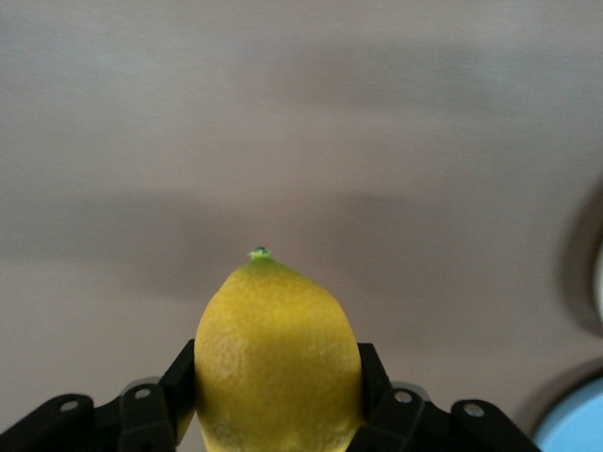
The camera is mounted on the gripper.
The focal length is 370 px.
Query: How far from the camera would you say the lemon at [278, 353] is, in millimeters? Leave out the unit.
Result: 111
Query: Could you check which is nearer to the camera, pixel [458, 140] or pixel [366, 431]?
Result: pixel [366, 431]
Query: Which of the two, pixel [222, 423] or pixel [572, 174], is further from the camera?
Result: pixel [572, 174]
